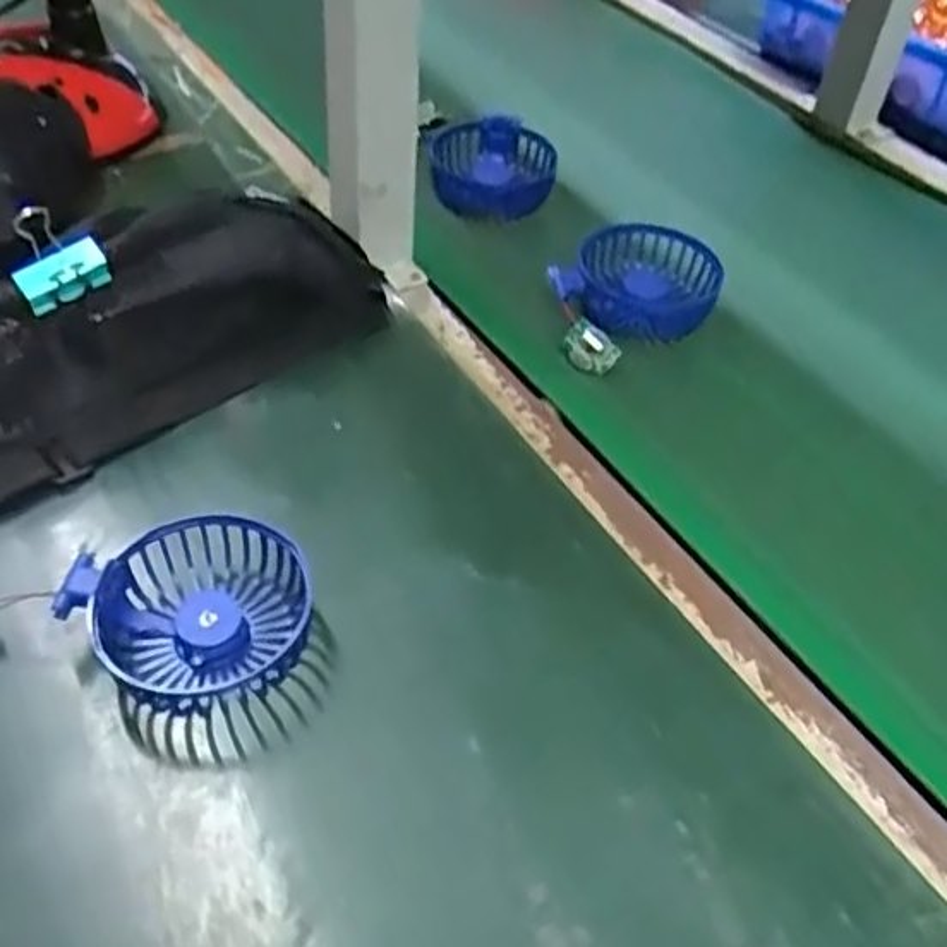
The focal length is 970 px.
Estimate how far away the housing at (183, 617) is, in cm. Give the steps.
Edge pixels: (51, 605), (313, 605)
Real size ≈ 11.1 cm
Apparent size = 313 − 51 = 262 px
Distance = focal length × real size ÷ apparent size = 970 × 11.1 ÷ 262 = 41.1 cm
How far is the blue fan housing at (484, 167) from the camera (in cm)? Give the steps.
Edge pixels: (429, 167), (557, 167)
Real size ≈ 9.1 cm
Apparent size = 557 − 429 = 128 px
Distance = focal length × real size ÷ apparent size = 970 × 9.1 ÷ 128 = 69.0 cm
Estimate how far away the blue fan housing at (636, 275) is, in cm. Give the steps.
Edge pixels: (548, 279), (723, 279)
Real size ≈ 11.0 cm
Apparent size = 723 − 548 = 175 px
Distance = focal length × real size ÷ apparent size = 970 × 11.0 ÷ 175 = 61.0 cm
